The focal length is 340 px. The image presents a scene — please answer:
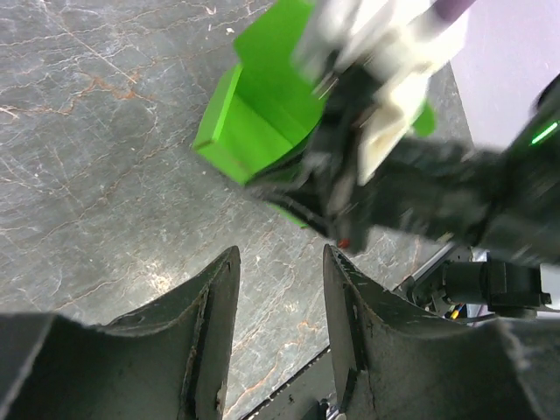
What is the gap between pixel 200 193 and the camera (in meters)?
0.306

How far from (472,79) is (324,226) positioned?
0.611 m

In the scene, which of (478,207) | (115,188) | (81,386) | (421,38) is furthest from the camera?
(115,188)

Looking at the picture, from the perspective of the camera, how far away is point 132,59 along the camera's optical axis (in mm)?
284

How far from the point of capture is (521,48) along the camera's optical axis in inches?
23.75

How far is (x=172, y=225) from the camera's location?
0.941ft

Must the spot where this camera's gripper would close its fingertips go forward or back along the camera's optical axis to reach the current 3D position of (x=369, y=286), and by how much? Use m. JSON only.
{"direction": "back", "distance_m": 0.050}

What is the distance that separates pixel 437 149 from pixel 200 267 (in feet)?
0.687

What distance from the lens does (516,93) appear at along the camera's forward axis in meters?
0.629

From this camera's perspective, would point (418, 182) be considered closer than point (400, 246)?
Yes

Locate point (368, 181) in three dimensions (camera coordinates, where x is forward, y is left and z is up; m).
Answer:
(0.173, -0.042, 0.015)

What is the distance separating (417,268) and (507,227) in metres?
0.358

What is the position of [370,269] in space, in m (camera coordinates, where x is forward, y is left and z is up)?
(0.434, -0.108, -0.075)

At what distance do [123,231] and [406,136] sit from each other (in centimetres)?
21.3

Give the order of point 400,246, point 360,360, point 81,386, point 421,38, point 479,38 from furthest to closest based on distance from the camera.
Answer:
point 479,38 → point 400,246 → point 421,38 → point 360,360 → point 81,386

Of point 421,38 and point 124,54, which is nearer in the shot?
point 421,38

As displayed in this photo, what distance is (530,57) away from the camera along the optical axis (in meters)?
0.599

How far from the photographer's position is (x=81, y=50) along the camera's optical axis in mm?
260

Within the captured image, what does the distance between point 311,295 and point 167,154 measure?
0.672 ft

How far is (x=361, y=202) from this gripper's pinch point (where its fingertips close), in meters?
0.055

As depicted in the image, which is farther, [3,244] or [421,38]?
[3,244]

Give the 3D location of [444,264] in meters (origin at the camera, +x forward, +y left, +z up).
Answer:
(0.526, -0.244, -0.083)

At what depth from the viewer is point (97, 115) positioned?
26.1 cm

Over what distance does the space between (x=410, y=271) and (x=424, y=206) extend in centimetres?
34.4

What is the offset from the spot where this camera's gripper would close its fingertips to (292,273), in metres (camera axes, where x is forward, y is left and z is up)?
(0.208, -0.010, -0.046)

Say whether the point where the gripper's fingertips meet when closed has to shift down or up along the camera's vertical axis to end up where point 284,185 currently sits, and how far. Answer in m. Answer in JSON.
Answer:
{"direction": "up", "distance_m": 0.036}

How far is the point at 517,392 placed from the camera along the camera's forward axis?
3.1cm
